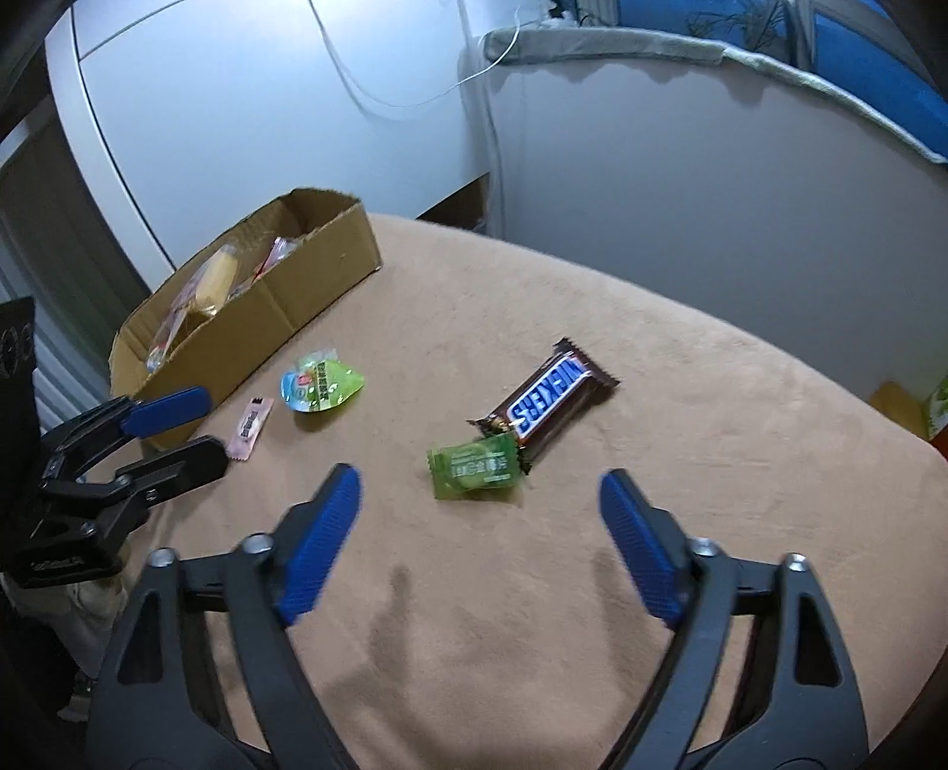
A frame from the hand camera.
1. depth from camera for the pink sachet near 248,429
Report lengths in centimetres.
~21.0 centimetres
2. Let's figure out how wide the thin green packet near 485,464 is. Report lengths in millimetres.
~22 millimetres
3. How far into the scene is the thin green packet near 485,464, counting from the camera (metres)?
~0.163 metres
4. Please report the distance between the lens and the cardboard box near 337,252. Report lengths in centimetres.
~25.8 centimetres
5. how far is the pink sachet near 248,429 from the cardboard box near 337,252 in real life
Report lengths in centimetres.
~14.8 centimetres
